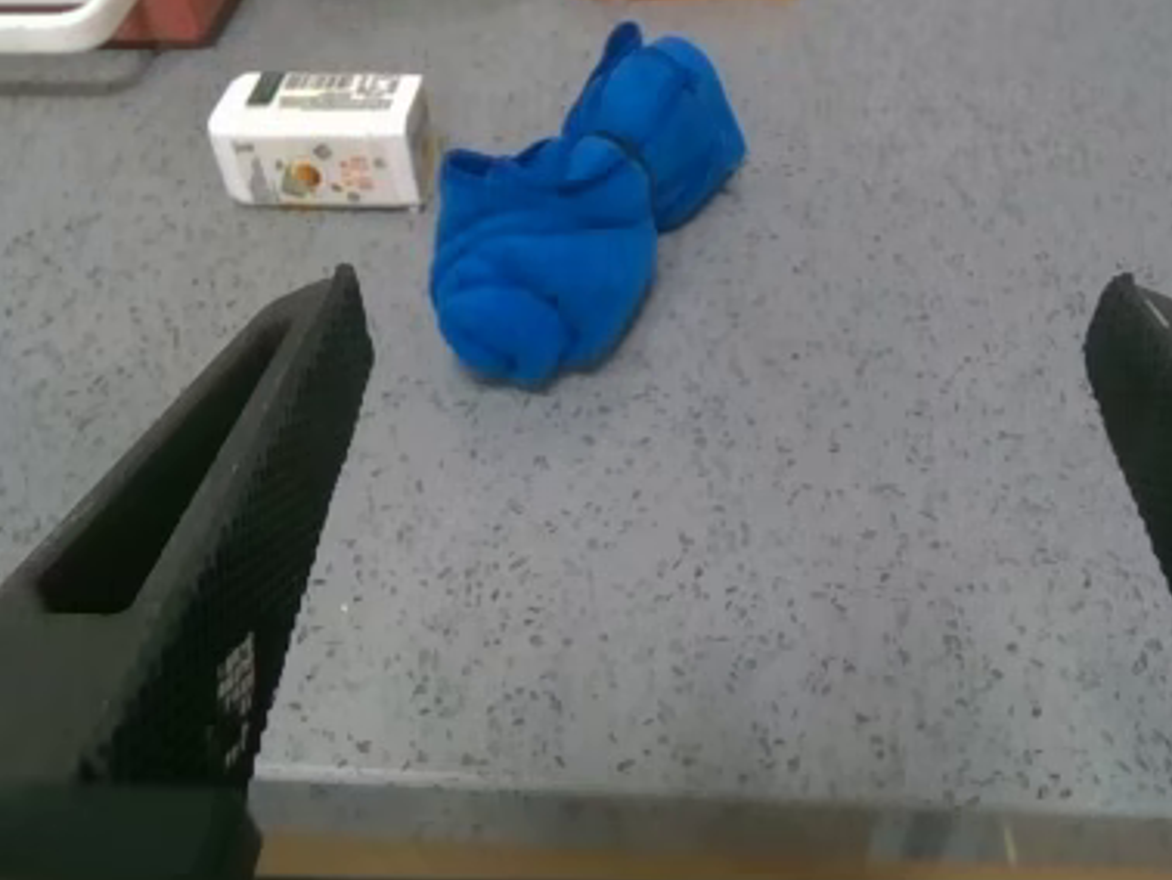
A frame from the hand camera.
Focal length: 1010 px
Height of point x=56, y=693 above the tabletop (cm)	19.0
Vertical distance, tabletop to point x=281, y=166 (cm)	2.2
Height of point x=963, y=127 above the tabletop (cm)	0.0
